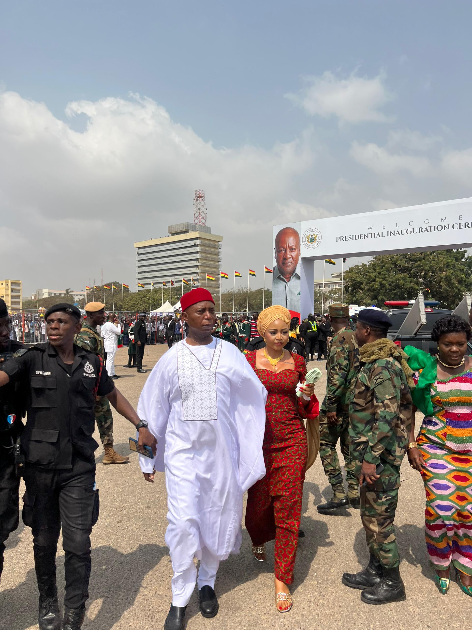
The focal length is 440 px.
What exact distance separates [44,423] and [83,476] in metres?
0.38

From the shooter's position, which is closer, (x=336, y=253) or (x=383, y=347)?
(x=383, y=347)

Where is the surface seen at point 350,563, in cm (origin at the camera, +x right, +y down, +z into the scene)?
(85, 184, 327)

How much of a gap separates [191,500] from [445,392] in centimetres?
183

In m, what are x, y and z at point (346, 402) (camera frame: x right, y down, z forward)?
(1.07, 0.86, 4.29)

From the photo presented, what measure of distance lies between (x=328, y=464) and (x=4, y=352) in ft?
10.2

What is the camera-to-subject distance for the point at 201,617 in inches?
106

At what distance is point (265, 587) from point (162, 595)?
688mm

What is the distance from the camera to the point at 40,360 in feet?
8.18

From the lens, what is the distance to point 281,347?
10.9 feet

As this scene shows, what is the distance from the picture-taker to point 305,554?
135 inches

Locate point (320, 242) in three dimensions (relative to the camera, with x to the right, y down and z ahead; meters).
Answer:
(4.20, -3.63, 21.95)

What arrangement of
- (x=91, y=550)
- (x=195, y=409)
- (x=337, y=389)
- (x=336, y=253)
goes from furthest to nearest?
(x=336, y=253) > (x=337, y=389) > (x=91, y=550) > (x=195, y=409)

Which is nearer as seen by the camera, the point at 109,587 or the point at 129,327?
the point at 109,587

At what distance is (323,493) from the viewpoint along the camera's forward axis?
15.4 feet

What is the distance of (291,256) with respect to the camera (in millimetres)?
22891

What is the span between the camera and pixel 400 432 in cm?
294

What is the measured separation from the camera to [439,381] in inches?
120

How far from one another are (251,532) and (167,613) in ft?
2.60

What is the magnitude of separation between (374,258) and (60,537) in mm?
36357

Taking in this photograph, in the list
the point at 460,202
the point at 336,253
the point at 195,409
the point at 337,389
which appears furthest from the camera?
the point at 336,253

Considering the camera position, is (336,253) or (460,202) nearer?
(460,202)

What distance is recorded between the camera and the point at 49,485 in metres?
2.44
